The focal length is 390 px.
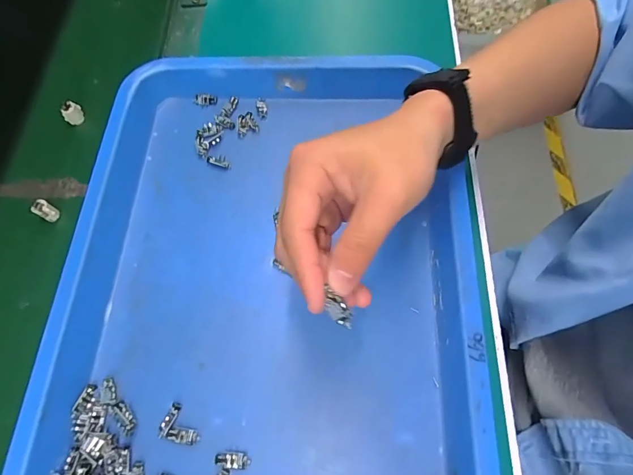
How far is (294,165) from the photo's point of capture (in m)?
0.219

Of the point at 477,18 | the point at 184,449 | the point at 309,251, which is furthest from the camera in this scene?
the point at 477,18

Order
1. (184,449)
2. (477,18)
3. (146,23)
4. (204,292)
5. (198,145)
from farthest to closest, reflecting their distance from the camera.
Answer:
(477,18)
(146,23)
(198,145)
(204,292)
(184,449)

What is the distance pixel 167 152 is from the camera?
1.368 feet

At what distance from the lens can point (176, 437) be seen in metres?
0.302

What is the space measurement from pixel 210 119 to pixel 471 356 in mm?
345

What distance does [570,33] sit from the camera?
12.03 inches

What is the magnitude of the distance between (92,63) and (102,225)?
235 mm

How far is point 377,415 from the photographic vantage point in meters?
0.310

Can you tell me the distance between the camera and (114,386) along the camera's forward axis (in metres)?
0.324

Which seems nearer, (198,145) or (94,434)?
(94,434)

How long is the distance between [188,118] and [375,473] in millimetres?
386

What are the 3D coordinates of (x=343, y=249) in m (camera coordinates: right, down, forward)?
(0.015, 0.007, 0.214)

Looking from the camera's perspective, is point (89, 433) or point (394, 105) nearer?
point (89, 433)

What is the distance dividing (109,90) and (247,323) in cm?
34.3

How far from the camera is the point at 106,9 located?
521 millimetres

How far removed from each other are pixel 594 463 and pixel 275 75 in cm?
43.3

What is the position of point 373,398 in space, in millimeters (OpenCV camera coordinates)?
(46, 129, 315)

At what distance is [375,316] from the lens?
0.341 metres

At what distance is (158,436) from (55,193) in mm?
272

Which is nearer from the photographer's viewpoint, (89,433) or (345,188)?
(345,188)

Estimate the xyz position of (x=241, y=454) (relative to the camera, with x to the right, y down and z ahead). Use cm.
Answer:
(-5.7, 16.5, 29.9)

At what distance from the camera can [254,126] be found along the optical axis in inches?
16.43
